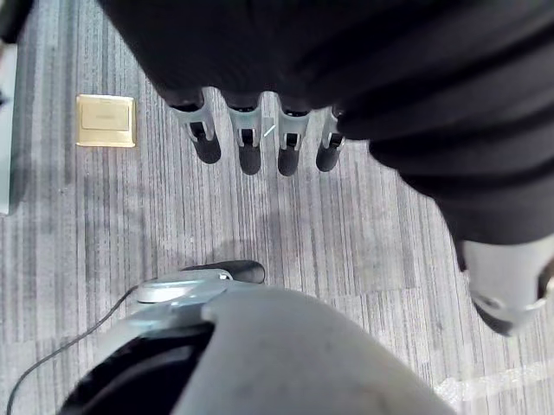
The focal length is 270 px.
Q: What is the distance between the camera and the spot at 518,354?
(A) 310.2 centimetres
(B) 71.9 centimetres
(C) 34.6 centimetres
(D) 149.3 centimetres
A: (B)
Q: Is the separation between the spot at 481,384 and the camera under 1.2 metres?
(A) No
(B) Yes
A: (B)
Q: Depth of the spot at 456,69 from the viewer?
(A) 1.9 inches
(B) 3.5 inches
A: (A)
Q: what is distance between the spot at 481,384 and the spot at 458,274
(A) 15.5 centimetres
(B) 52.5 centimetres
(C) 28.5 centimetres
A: (C)
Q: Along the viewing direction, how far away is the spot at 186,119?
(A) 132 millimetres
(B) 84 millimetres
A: (A)
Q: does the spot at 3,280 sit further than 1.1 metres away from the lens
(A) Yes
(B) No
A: (B)
